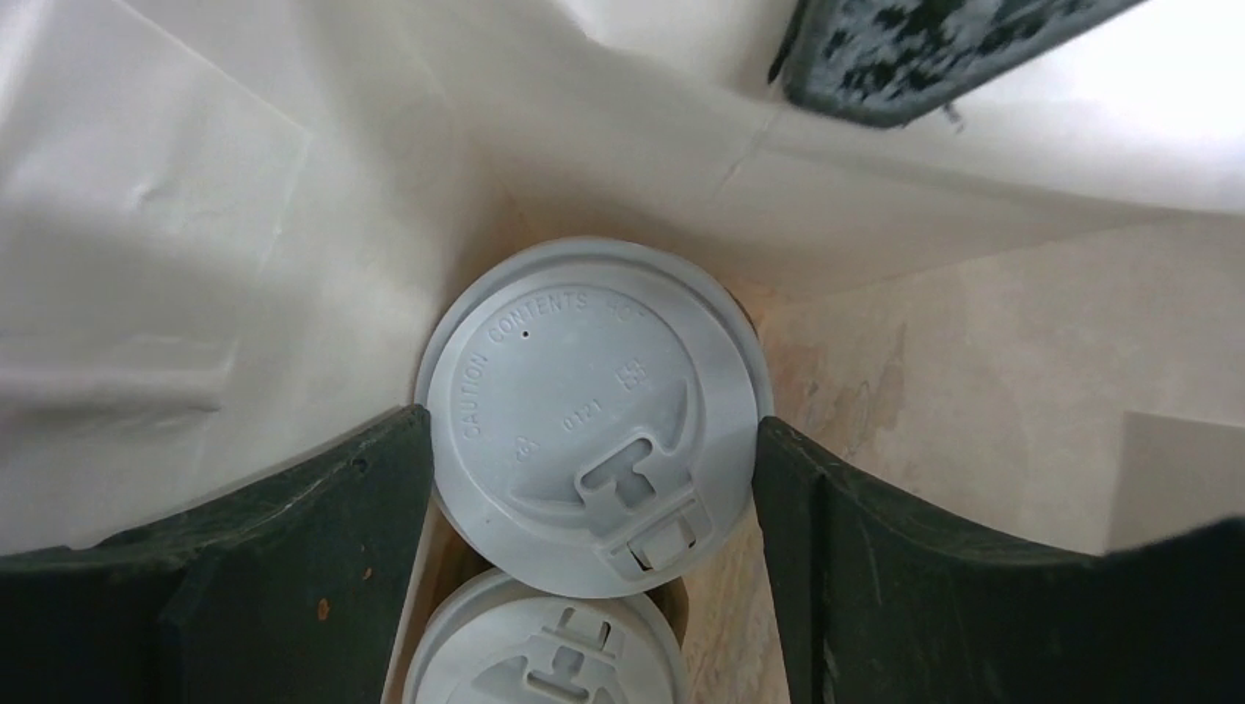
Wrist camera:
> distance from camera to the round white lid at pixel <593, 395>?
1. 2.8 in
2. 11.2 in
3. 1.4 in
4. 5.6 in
4
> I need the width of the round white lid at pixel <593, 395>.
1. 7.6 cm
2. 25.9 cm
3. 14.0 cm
1
